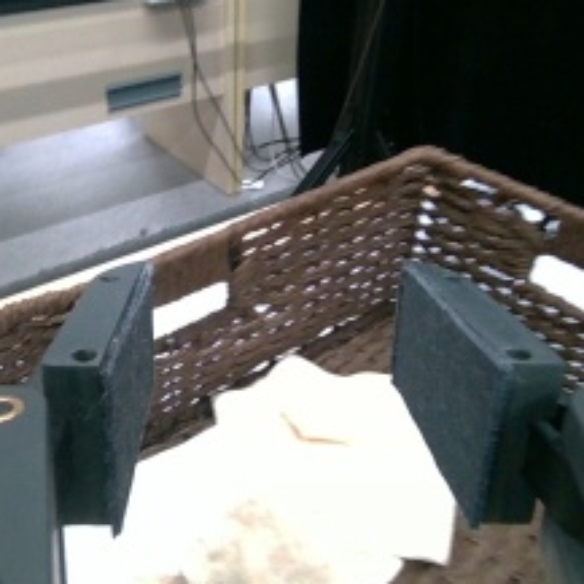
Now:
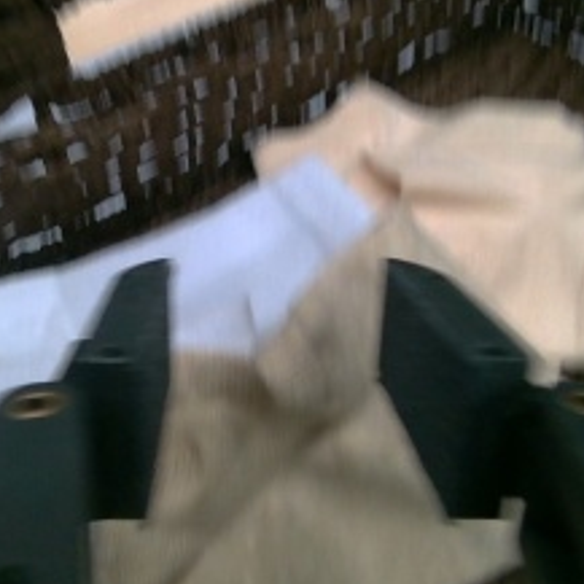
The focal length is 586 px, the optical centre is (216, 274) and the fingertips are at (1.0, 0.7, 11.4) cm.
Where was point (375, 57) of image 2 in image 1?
[300, 340]
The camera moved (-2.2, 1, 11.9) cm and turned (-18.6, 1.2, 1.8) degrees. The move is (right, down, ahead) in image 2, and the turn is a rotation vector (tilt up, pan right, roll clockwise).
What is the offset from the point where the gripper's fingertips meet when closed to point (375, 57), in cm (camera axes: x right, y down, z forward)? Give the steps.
In image 1: (300, 340)
Lens distortion: small
Corrected for the turn = (300, 340) rotated by (18.6, -1.2, -1.8) degrees = (288, 145)
Shift in y = 145 - 57 = 88 px
Pixels from centre = 145 - 274 = -129 px
Depth = (focal length · move down - pixels from centre · move ahead) / shift = (586 · 1 - (-129) · 11.9) / 88 = (586 - (-1535.1)) / 88 = 2121.1 / 88 = 24.1 cm
Right of the camera = (x - centre x) · depth / focal length = (375 - 216) · 24.1 / 586 = 6.5 cm
Down from the camera = (y - centre y) · depth / focal length = (57 - 274) · 24.1 / 586 = -8.9 cm
Offset = (right, down, depth) - fingertips = (6.5, -8.9, 24.1) - (1.0, 0.7, 11.4) = (5.5, -9.6, 12.7) cm
Is that point where the fingertips would close? no
